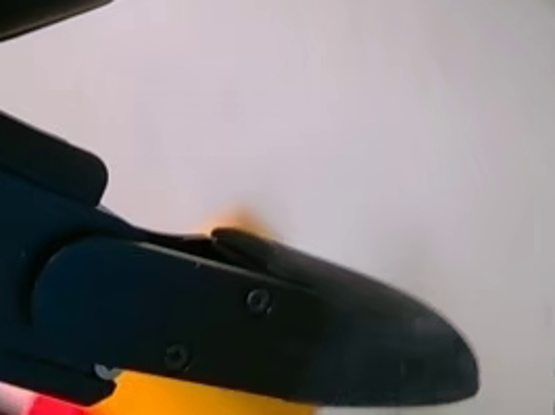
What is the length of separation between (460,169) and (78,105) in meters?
0.232

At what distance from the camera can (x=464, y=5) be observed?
527 millimetres

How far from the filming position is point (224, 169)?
0.339 metres

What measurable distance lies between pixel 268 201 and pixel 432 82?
0.528 ft

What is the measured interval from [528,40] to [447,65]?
4.56 inches

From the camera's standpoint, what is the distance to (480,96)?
19.52 inches

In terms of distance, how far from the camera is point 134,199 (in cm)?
30.3

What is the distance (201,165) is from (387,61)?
0.506 ft

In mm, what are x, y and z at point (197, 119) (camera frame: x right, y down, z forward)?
(-34, -37, 340)

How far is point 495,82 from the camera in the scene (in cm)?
51.5

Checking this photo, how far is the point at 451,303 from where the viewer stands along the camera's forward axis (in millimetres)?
418

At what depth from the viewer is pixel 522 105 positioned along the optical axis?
1.736 ft

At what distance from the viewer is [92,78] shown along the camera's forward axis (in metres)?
0.316

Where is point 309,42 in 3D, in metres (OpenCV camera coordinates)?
(0.015, -0.081, 0.408)

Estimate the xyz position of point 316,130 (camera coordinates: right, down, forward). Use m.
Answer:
(0.017, -0.036, 0.386)

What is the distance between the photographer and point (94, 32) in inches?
12.80

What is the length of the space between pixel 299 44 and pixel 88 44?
0.119 metres
